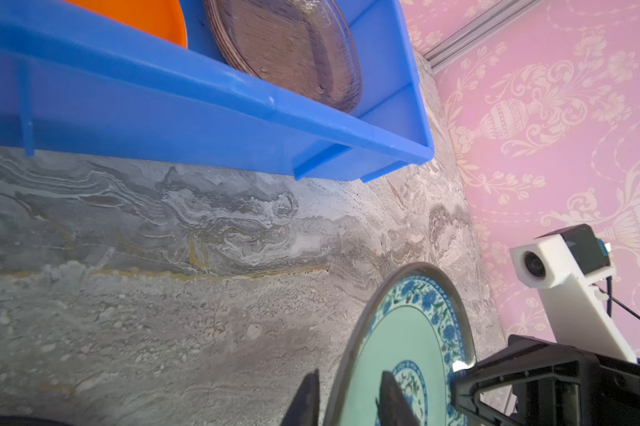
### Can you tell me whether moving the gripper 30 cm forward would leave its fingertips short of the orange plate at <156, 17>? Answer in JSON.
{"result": false}

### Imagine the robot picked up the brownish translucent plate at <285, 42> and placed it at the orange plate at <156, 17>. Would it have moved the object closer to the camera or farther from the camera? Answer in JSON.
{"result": "closer"}

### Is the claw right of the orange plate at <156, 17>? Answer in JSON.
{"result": true}

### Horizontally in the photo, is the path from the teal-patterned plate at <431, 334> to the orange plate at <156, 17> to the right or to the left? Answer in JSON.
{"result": "left"}

